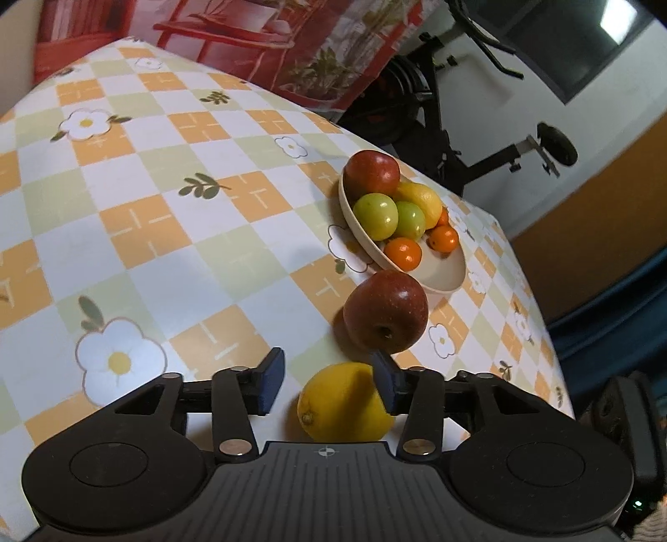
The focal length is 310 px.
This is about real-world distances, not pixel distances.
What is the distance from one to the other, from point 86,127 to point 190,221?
0.157 metres

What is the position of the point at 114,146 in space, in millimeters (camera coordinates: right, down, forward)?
(-190, -121, 212)

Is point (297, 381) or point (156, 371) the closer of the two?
point (156, 371)

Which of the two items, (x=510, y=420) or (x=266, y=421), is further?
(x=266, y=421)

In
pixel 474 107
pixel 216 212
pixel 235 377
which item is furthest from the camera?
pixel 474 107

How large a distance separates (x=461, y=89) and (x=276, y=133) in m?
1.400

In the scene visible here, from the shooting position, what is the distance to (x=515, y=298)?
500mm

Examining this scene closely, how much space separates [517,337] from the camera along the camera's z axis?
1.409 feet

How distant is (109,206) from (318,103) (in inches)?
45.43

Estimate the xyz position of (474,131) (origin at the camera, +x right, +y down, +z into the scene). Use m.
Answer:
(0.732, -0.747, 1.291)

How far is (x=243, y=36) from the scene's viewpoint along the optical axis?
62.7 cm

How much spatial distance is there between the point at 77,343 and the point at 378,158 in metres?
0.312

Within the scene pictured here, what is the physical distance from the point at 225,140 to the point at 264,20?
64.8 cm

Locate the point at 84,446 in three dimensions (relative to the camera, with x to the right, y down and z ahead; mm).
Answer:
(-56, 38, 48)

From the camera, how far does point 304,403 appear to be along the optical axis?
0.155 m

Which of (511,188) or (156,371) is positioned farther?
(511,188)

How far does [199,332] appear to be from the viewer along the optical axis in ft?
0.611

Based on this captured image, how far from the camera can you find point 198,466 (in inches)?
2.04

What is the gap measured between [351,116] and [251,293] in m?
1.406

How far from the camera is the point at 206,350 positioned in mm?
184

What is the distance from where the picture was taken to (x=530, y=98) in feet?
3.445

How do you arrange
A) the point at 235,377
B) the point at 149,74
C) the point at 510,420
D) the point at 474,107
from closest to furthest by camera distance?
1. the point at 510,420
2. the point at 235,377
3. the point at 149,74
4. the point at 474,107

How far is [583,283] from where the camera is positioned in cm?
75.9
